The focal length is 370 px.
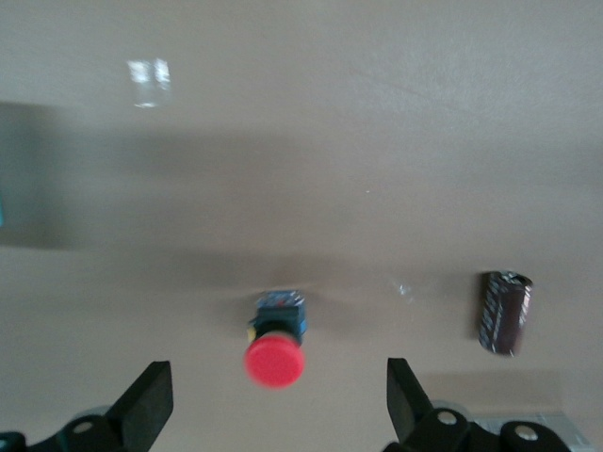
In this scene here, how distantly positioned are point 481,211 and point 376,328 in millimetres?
127

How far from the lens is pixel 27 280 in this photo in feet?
0.972

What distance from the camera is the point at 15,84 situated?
0.251 m

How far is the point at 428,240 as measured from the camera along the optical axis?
28.5 centimetres

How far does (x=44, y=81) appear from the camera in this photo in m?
0.251

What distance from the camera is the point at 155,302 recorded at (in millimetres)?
302

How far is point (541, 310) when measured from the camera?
0.994 feet

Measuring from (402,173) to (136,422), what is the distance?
0.733 ft

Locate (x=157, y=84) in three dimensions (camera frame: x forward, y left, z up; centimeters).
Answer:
(25.1, 10.1, 10.1)

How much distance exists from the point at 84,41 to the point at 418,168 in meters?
0.247

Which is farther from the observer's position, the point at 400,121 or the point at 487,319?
the point at 487,319

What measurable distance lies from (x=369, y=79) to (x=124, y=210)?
8.05 inches

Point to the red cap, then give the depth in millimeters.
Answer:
(275, 360), 233 millimeters

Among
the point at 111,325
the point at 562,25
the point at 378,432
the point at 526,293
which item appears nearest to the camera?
the point at 562,25

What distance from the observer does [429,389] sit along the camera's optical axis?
328 mm

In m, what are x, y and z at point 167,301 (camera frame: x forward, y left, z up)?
(0.302, 0.114, -0.059)

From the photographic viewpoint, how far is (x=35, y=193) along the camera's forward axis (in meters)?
0.274

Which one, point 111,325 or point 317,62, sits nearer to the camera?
point 317,62
